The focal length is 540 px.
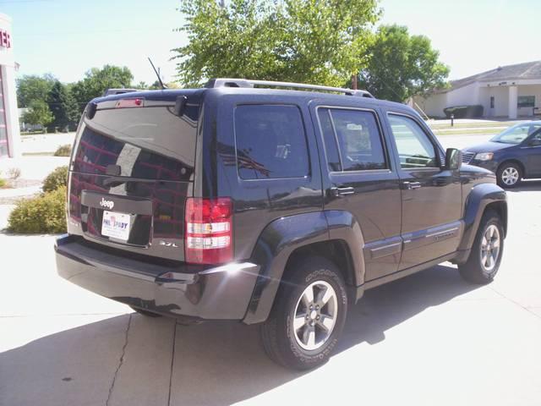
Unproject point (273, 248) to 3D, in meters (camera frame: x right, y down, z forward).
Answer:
(0.02, 0.29, 3.46)

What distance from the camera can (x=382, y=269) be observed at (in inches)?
175

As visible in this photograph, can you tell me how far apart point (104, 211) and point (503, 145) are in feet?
39.0

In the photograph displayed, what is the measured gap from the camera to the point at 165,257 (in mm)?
3428

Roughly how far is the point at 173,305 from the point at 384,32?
1310cm

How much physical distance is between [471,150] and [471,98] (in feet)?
193

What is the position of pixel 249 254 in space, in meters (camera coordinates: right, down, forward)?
(-0.13, 0.32, 3.40)

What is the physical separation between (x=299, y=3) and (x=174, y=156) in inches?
377

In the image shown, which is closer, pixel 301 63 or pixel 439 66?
pixel 301 63

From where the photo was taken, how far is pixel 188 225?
3285 millimetres

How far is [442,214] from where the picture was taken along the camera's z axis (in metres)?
5.08

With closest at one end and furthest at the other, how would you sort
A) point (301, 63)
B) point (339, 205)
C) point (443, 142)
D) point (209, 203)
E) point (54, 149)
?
point (209, 203) < point (339, 205) < point (301, 63) < point (443, 142) < point (54, 149)

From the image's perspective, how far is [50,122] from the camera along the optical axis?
7975 centimetres

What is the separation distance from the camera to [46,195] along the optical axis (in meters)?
8.65

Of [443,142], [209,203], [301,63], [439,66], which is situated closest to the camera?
[209,203]

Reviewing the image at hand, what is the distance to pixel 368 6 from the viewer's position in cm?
1274

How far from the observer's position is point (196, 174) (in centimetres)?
326

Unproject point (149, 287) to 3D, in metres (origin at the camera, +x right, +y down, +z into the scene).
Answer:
(-0.76, 0.52, 3.36)

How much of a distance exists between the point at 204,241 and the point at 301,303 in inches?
37.5

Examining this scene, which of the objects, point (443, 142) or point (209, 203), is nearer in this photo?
point (209, 203)

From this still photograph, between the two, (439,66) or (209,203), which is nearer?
(209,203)

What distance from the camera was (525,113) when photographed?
198 ft

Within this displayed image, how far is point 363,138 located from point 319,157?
2.28ft
